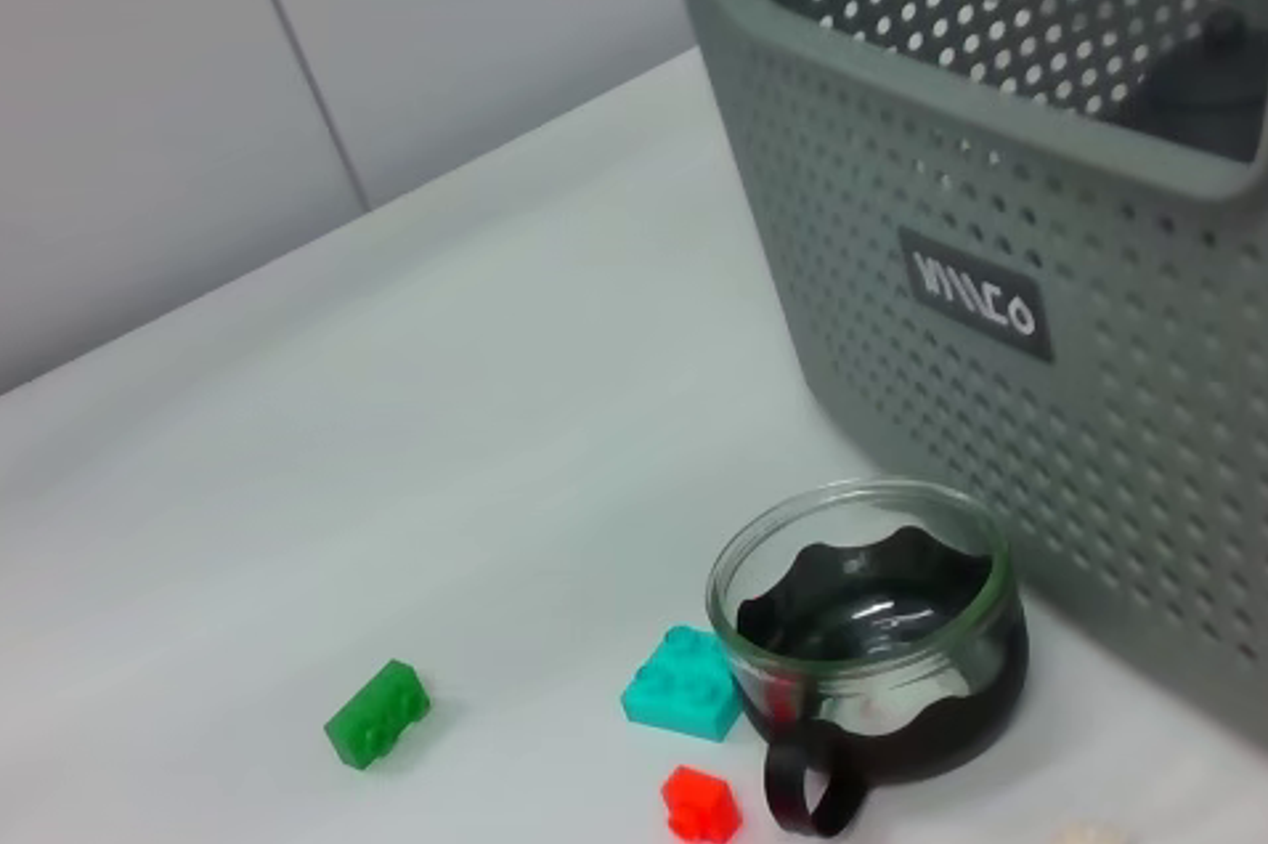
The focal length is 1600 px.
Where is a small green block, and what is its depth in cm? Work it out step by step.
Pixel: (391, 702)
Edge pixels: (339, 756), (418, 677)
Size in the image = √((418 - 339)² + (756 - 677)²) = 112 px
Physical size ≈ 3.3 cm
Depth = focal length × physical size / size in the image = 1600 × 3.3 / 112 = 47.1 cm
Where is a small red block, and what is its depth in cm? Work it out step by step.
Pixel: (696, 800)
Edge pixels: (667, 805), (736, 805)
Size in the image = 736 - 667 = 69 px
Physical size ≈ 1.7 cm
Depth = focal length × physical size / size in the image = 1600 × 1.7 / 69 = 39.4 cm
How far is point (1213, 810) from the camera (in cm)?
36.9
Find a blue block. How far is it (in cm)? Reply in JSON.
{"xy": [680, 694], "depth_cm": 44.2}
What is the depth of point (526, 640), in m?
0.499
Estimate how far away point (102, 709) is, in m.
0.546
